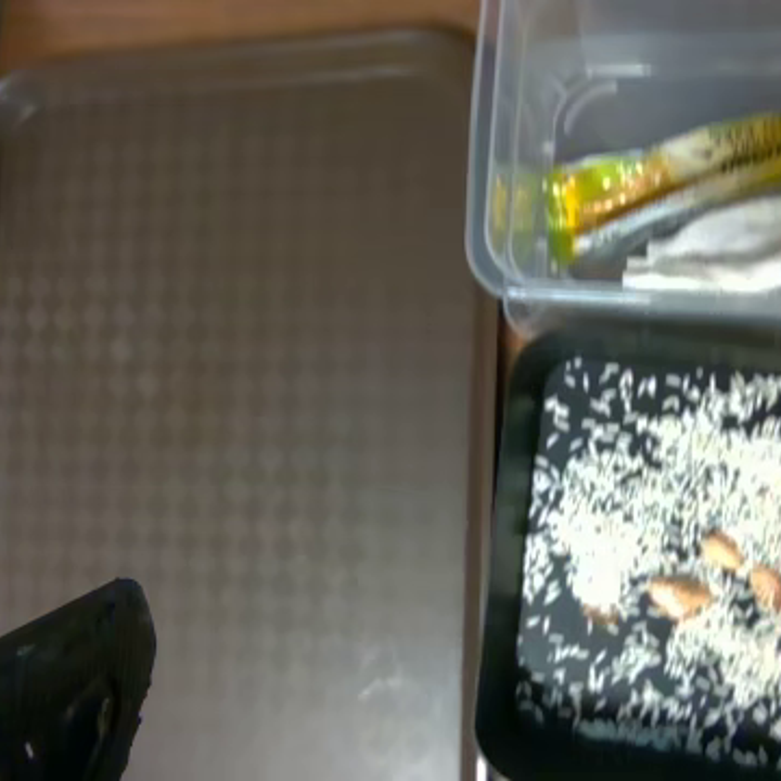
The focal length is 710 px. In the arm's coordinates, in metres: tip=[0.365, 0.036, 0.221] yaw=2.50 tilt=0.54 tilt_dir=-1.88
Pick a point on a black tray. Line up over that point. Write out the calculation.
Black tray: at (523, 745)
Where the gripper would land: (588, 506)
Offset right in the image ≈ -0.028 m
Offset up in the image ≈ -0.105 m
Image right, in the arm's axes = (cos(yaw), sin(yaw)) = (cos(2.50), sin(2.50)) = (-0.801, 0.598)
Image up, in the arm's axes = (-sin(yaw), cos(yaw)) = (-0.598, -0.801)
Move = offset right × image right + offset up × image up = -0.028 × (-0.801, 0.598) + (-0.105) × (-0.598, -0.801) = (0.085, 0.067) m
New position = tip + move = (0.365, 0.036) + (0.085, 0.067) = (0.450, 0.103) m
Distance to move = √(0.085² + 0.067²) = 0.108 m
Lined up already (within 0.02 m)? 0.108 ≥ 0.02, so no
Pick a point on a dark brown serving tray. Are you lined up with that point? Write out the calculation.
Dark brown serving tray: at (220, 348)
Where the gripper would land: (588, 506)
Offset right in the image ≈ -0.184 m
Offset up in the image ≈ 0.075 m
Image right, in the arm's axes = (cos(yaw), sin(yaw)) = (cos(2.50), sin(2.50)) = (-0.801, 0.598)
Image up, in the arm's axes = (-sin(yaw), cos(yaw)) = (-0.598, -0.801)
Move = offset right × image right + offset up × image up = -0.184 × (-0.801, 0.598) + 0.075 × (-0.598, -0.801) = (0.103, -0.170) m
New position = tip + move = (0.365, 0.036) + (0.103, -0.170) = (0.468, -0.134) m
Distance to move = √(0.103² + (-0.170)²) = 0.199 m
Lined up (within 0.02 m)? 0.199 ≥ 0.02, so no
